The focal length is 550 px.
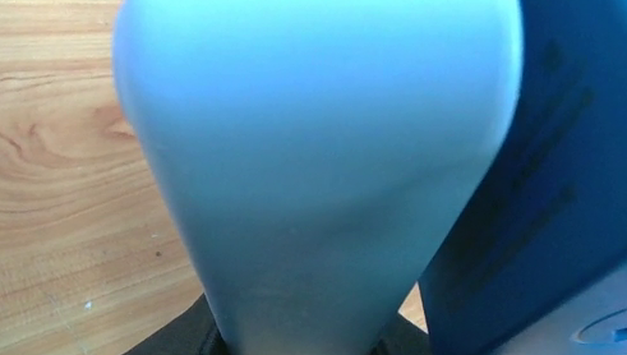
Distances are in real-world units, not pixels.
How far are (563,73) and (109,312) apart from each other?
0.554 feet

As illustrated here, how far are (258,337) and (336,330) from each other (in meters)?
0.01

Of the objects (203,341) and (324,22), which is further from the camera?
(203,341)

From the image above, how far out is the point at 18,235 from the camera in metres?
0.18

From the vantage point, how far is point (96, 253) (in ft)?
0.62

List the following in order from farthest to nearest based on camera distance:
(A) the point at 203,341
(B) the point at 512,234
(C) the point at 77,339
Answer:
(C) the point at 77,339, (A) the point at 203,341, (B) the point at 512,234

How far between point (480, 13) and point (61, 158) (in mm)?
186

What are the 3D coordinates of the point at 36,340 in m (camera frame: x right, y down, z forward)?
(-0.087, 0.051, 0.167)

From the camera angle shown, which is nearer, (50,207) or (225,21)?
(225,21)

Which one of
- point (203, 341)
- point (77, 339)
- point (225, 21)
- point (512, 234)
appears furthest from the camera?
point (77, 339)

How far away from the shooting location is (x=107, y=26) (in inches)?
9.13

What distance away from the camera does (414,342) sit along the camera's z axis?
3.73 inches

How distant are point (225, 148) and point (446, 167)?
19mm

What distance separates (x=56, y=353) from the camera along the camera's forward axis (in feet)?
0.55

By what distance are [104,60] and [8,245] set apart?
86 mm

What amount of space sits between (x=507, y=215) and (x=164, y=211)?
6.55 inches

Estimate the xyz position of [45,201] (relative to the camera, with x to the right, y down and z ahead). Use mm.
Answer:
(-93, 8, 188)

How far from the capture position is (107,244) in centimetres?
19.3

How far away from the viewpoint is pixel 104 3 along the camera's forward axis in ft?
0.77

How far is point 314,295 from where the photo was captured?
74mm

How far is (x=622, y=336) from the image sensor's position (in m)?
0.07

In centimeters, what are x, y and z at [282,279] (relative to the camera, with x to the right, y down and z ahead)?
(-0.4, 1.3, 6.9)
